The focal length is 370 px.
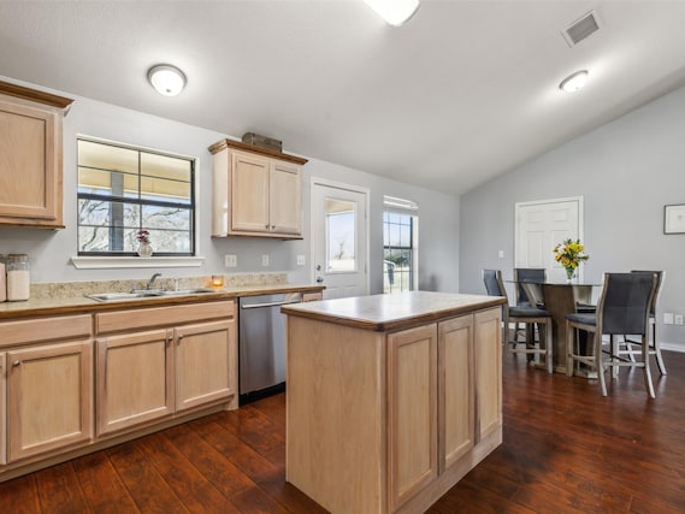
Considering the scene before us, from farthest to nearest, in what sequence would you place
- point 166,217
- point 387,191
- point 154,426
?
point 387,191 > point 166,217 > point 154,426

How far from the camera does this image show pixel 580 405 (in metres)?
2.93

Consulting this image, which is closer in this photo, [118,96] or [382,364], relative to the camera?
[382,364]

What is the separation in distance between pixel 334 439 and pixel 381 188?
12.5ft

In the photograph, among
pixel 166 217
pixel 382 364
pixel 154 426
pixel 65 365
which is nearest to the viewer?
pixel 382 364

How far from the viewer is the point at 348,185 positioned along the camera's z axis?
4.51m

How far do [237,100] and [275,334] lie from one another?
193cm

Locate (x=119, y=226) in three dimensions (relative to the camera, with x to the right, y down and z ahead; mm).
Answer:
(-1732, -234, 2848)

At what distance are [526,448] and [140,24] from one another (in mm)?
3416

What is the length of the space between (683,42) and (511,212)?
8.98ft

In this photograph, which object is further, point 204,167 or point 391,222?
point 391,222

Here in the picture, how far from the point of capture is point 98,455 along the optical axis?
2.14 m

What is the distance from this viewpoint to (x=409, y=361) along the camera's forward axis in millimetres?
1606

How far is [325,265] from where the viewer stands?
4250 mm

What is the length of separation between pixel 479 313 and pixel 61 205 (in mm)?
2571

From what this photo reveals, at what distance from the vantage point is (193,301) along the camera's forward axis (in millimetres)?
2543

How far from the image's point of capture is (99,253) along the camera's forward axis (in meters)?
2.72

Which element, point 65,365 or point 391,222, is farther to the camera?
point 391,222

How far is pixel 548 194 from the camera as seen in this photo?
18.4 ft

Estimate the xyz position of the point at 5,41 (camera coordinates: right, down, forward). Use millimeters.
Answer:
(-1937, -1238, 2089)

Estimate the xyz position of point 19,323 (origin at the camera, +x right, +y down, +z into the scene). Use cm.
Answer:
(-167, 34, 188)

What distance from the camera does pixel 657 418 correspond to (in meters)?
2.69

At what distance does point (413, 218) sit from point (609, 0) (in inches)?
127
